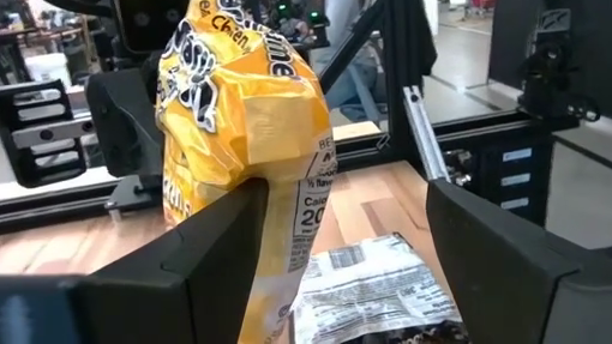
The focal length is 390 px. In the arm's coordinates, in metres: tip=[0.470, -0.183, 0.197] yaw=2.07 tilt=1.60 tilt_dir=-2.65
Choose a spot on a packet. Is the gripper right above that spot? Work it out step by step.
Packet: at (243, 92)
Where the gripper would land: below the image
Error right in the image ≈ -0.025 m
Error up in the image ≈ 0.001 m
Image right, in the arm's axes = (cos(yaw), sin(yaw)) = (cos(2.07), sin(2.07)) = (-0.479, 0.878)
Image up, in the arm's axes = (-sin(yaw), cos(yaw)) = (-0.878, -0.479)
Move = error right × image right + error up × image up = -0.025 × (-0.479, 0.878) + 0.001 × (-0.878, -0.479) = (0.011, -0.022) m
Target = tip + move = (0.470, -0.183) + (0.011, -0.022) = (0.481, -0.205) m
Distance to move = √(0.011² + (-0.022)²) = 0.025 m
Lined up (within 0.02 m)? 0.025 ≥ 0.02, so no
